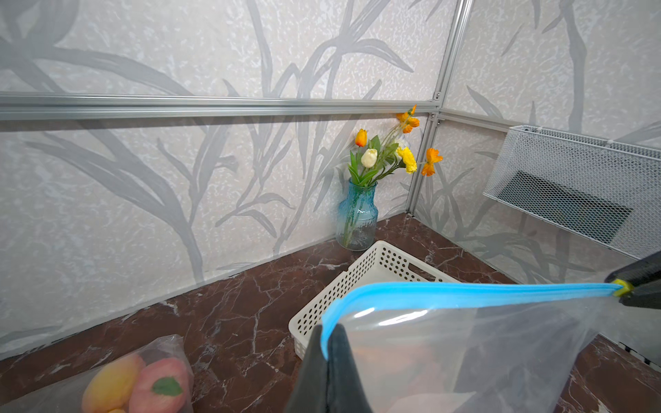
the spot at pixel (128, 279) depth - 49.4 centimetres.
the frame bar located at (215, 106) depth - 43.4 centimetres.
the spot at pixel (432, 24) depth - 69.8 centimetres.
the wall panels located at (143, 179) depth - 44.1 centimetres.
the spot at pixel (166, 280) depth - 54.3 centimetres.
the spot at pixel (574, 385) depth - 44.3 centimetres.
